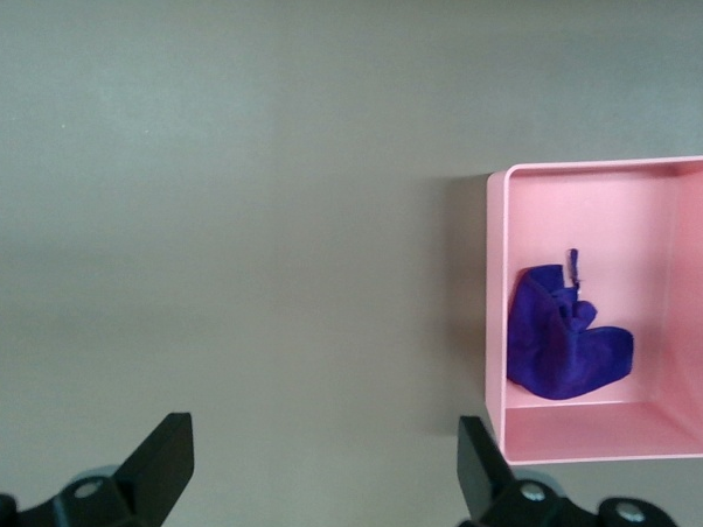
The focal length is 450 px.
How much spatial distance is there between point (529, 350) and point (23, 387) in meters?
0.654

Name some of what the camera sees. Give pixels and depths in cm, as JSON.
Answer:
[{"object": "bin", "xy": [496, 330], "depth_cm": 50.0}, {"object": "cloth", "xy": [562, 348], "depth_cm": 51.8}]

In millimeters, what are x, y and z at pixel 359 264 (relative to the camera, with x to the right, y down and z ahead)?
(10, 1, 550)

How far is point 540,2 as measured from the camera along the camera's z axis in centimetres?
48.5

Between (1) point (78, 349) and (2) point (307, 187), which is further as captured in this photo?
(1) point (78, 349)

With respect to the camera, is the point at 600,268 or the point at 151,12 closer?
the point at 151,12

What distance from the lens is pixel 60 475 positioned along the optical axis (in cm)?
62.6

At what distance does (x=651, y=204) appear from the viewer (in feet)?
1.723

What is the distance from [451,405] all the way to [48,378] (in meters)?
0.529

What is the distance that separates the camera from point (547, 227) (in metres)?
0.534

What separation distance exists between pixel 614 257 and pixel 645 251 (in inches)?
1.46

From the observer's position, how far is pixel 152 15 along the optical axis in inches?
19.66

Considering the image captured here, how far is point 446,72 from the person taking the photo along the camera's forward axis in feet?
1.650

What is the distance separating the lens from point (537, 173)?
0.520 metres

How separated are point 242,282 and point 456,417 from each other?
0.328m

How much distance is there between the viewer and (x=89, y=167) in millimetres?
536

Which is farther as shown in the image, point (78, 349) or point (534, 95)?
point (78, 349)

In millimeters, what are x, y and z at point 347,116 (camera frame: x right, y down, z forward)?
(-4, -169, 515)
